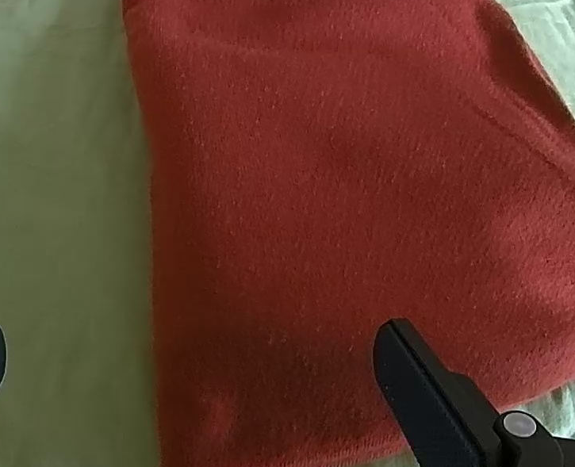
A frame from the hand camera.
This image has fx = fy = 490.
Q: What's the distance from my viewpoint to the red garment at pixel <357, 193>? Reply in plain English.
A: Its depth is about 0.186 metres.
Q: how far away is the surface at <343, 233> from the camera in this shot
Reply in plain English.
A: About 0.177 metres from the camera.
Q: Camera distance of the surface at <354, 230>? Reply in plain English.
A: Its depth is about 0.179 metres.
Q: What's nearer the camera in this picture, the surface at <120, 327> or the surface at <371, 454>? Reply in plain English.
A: Going with the surface at <371, 454>.
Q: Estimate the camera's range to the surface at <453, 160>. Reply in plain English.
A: It's about 0.201 metres away.
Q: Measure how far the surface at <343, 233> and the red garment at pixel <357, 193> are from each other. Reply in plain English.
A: ~0.019 metres
